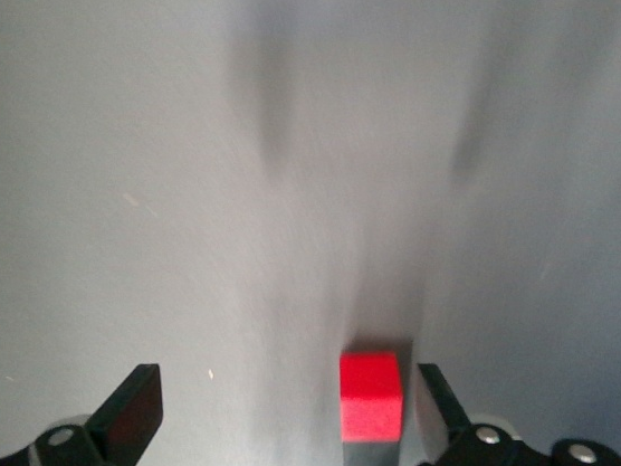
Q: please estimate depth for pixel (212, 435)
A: 316 mm
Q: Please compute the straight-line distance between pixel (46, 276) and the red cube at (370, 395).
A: 205 mm
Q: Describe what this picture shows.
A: A bright red block is on a plain grey surface near the right finger of an open black gripper.
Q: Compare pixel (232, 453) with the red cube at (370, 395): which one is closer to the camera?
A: The red cube at (370, 395)
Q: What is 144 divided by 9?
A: 144 divided by 9 is 16.
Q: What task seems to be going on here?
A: Probably picking up a block.
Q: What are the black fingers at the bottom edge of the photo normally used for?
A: They are used to grip and hold objects.
